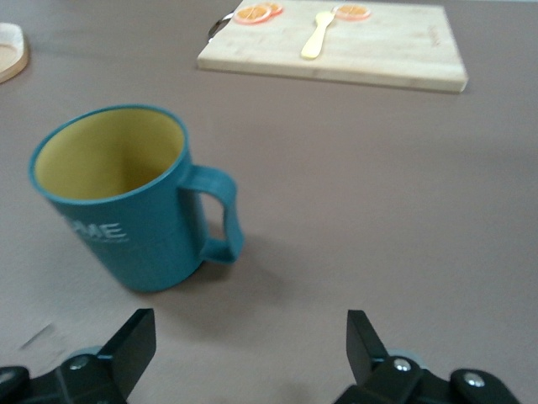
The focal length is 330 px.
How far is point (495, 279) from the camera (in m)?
0.224
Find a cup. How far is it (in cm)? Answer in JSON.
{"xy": [116, 172], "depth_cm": 22.9}
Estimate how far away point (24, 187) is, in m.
0.294
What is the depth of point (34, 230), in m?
0.261
